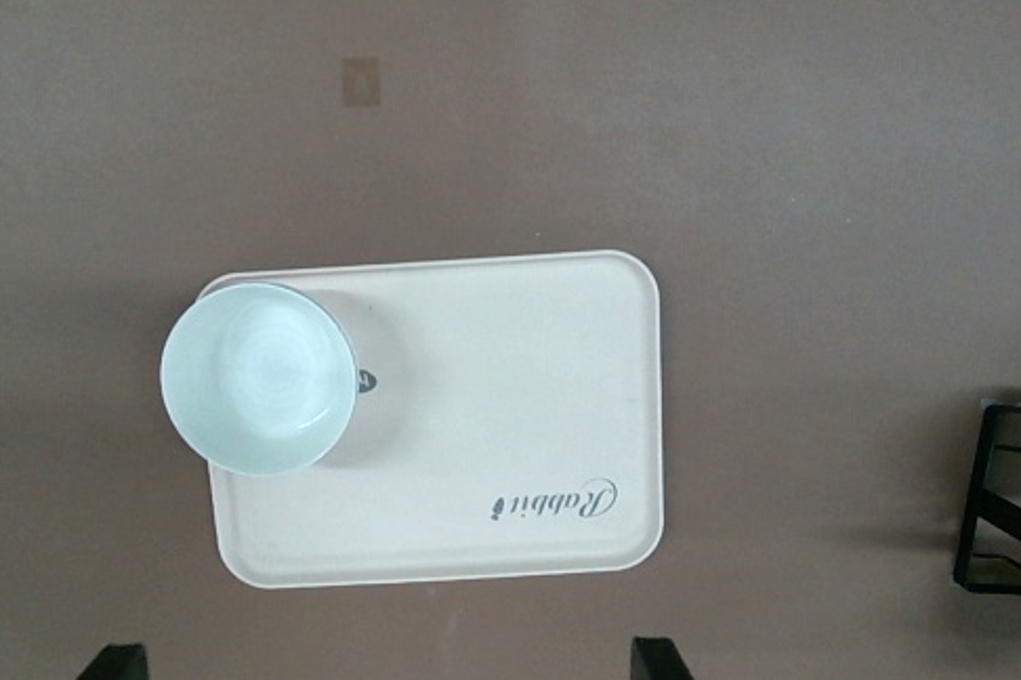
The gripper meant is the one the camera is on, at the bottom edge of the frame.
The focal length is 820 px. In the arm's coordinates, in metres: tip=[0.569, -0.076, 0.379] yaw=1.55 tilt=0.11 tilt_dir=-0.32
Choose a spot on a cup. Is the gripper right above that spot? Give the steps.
Cup: at (263, 380)
Spot straight below the gripper: (448, 331)
Gap right in the image ≈ -0.122 m
Gap up in the image ≈ -0.028 m
Image right, in the arm's axes = (cos(yaw), sin(yaw)) = (cos(1.55), sin(1.55)) = (0.021, 1.000)
Image up, in the arm's axes = (-sin(yaw), cos(yaw)) = (-1.000, 0.021)
Move = gap right × image right + gap up × image up = -0.122 × (0.021, 1.000) + (-0.028) × (-1.000, 0.021) = (0.025, -0.123) m
Goal = tip + move = (0.569, -0.076) + (0.025, -0.123) = (0.594, -0.199) m
Distance to move = √(0.025² + (-0.123)²) = 0.126 m
Lined up (within 0.02 m)? 0.126 ≥ 0.02, so no
